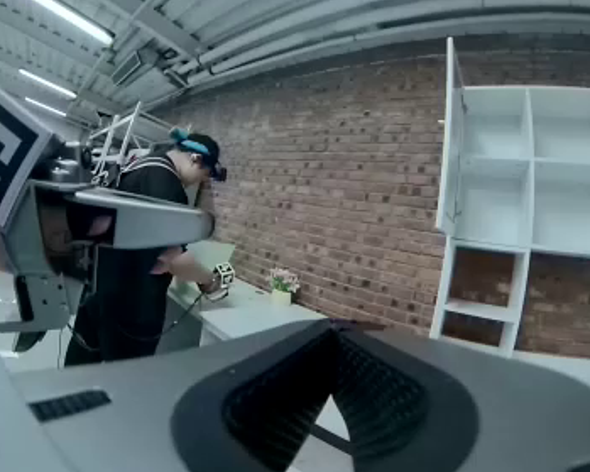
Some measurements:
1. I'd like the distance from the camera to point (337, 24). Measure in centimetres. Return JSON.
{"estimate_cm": 127.0}
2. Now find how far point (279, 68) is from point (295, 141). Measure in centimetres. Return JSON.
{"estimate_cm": 82.1}
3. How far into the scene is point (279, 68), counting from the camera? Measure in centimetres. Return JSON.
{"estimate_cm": 193.7}
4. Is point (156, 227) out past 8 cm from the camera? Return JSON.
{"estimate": true}
